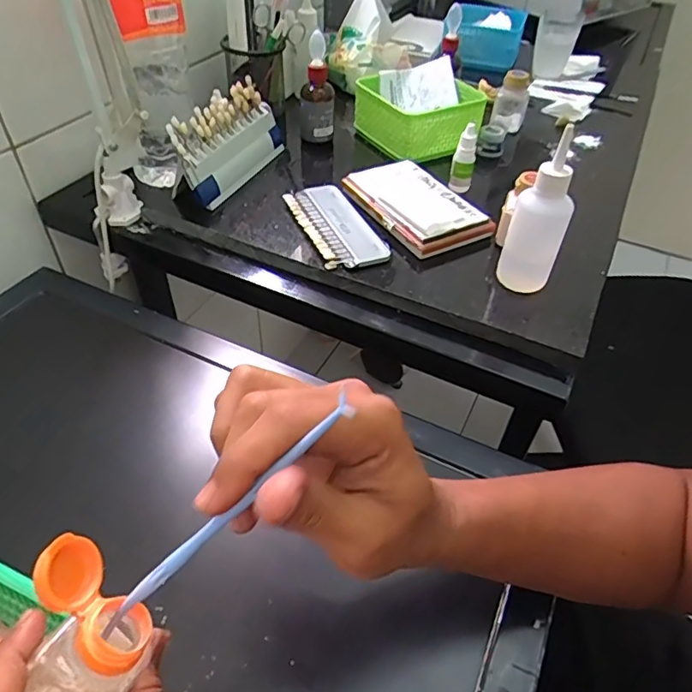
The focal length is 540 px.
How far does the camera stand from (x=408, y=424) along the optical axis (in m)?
0.48

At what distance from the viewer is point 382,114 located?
2.219 ft

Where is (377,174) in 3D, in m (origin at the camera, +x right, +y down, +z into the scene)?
(0.035, -0.191, 0.602)

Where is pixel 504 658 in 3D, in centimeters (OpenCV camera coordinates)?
(10.3, 20.3, 35.1)

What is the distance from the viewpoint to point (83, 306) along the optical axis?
0.56 metres

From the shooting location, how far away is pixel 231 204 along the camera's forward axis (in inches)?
23.80

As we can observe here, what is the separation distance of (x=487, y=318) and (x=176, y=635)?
345 mm

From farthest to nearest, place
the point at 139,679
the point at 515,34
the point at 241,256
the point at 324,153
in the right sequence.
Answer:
the point at 515,34, the point at 324,153, the point at 241,256, the point at 139,679

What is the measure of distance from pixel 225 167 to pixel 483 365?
355mm

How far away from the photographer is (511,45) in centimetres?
94.5

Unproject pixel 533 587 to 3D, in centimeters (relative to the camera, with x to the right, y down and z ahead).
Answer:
(12.1, 15.6, 34.9)

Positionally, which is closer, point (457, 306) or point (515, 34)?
point (457, 306)

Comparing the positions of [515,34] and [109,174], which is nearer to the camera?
[109,174]

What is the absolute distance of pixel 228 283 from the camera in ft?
1.81

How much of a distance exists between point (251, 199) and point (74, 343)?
24.3 centimetres

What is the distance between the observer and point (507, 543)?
319 mm

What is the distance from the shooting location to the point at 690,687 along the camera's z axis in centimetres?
46.9

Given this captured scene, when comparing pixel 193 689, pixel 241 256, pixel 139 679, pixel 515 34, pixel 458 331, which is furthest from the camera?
pixel 515 34

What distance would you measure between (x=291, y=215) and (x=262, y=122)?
163 millimetres

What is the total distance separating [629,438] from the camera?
0.92 meters

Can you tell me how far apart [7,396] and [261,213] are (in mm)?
319

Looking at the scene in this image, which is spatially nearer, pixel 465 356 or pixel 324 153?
pixel 465 356

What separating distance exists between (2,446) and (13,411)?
0.04m
